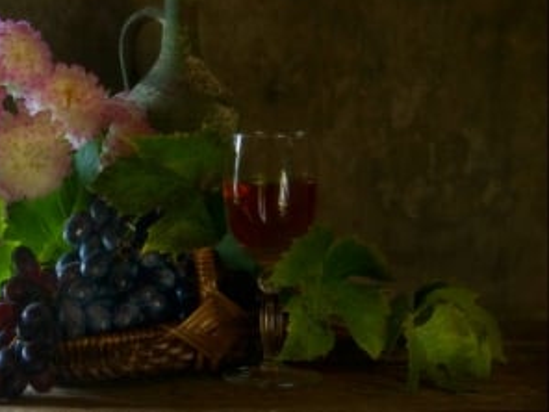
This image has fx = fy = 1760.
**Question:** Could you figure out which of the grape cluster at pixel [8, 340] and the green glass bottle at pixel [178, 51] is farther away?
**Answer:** The green glass bottle

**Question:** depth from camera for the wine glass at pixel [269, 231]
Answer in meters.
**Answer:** 1.183 m

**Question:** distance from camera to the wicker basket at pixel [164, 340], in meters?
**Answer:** 1.184 m

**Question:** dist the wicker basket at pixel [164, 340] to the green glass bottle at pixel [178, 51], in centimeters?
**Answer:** 28.5 cm

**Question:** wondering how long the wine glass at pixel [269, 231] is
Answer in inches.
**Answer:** 6.6 in

